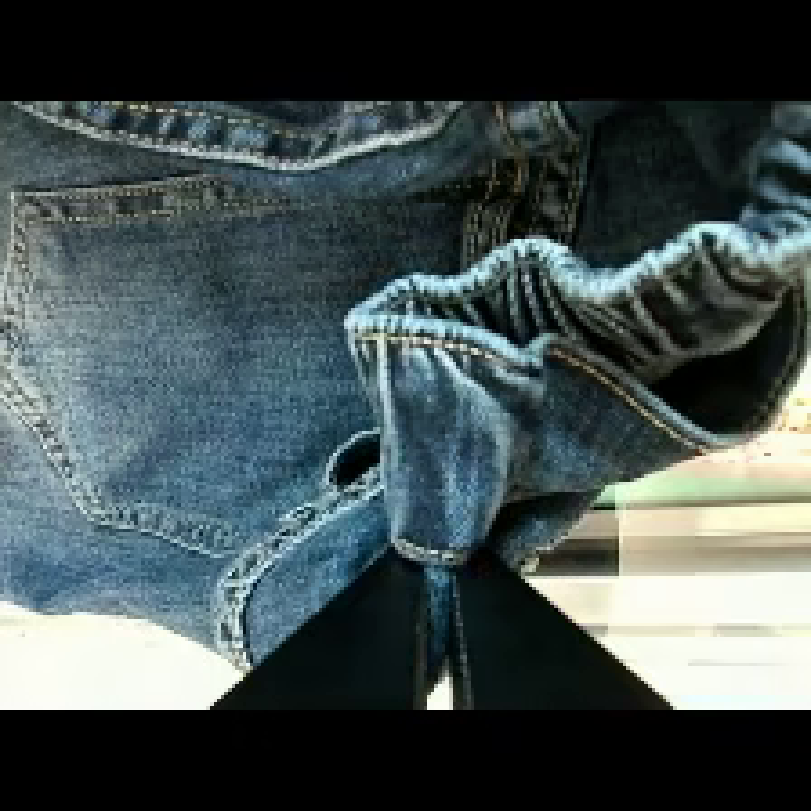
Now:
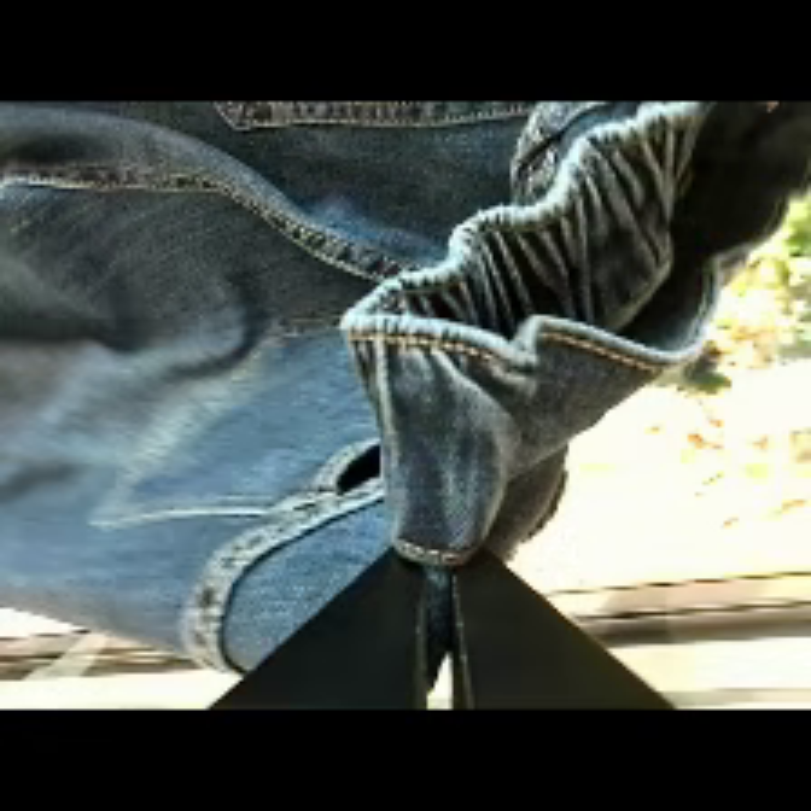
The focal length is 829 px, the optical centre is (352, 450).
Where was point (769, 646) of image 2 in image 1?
[729, 575]
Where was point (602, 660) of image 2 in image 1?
on the gripper
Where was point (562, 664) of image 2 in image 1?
on the gripper
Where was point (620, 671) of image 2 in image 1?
on the gripper
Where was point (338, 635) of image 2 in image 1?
on the gripper
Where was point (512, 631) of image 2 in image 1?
on the gripper
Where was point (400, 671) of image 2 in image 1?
on the gripper
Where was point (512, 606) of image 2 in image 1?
on the gripper
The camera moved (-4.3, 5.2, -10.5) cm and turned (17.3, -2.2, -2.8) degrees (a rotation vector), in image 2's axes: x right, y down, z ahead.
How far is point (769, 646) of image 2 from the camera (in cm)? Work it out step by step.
Match in image 1: (729, 575)
Lens distortion: small
Corrected for the turn = (729, 575) rotated by (-17.3, 2.2, 2.8) degrees = (796, 880)
Disparity in y = 880 - 646 = 234 px
Pixels from centre = 880 - 450 = 430 px
Depth = (focal length * move down - pixels from centre * move ahead) / disparity = (829 * 5.2 - 430 * (-10.5)) / 234 = (4310.8 - (-4515)) / 234 = 8825.8 / 234 = 37.7 cm
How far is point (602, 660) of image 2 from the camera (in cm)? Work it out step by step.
Match in image 1: it moves with the camera, so can't triangulate
Depth by eye ≈ 10.9 cm
